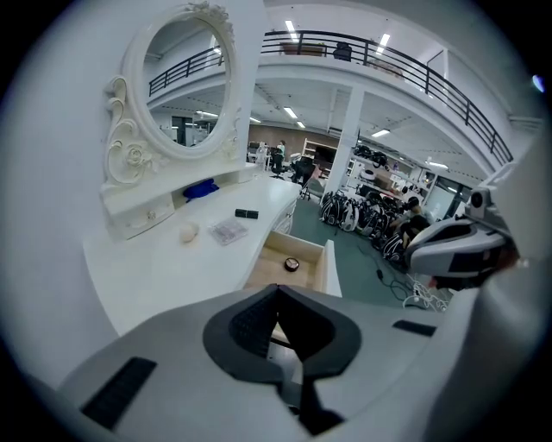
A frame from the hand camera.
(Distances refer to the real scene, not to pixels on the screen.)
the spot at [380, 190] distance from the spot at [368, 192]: 0.32 m
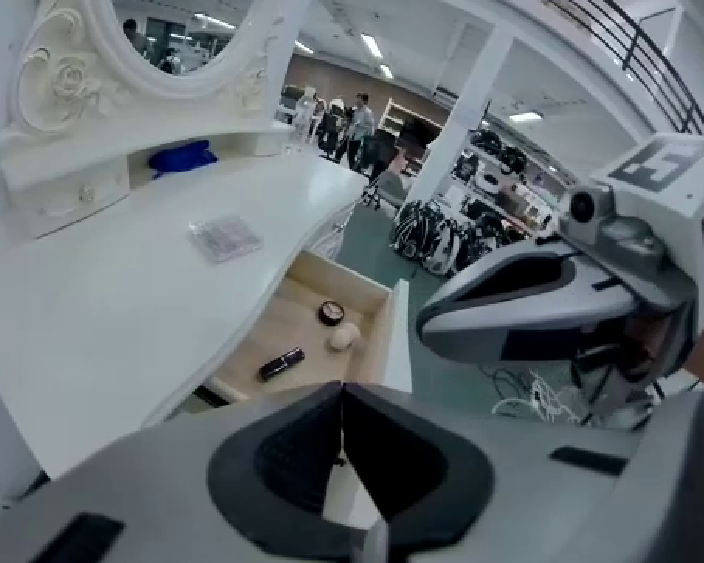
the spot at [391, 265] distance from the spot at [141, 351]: 1.96 m
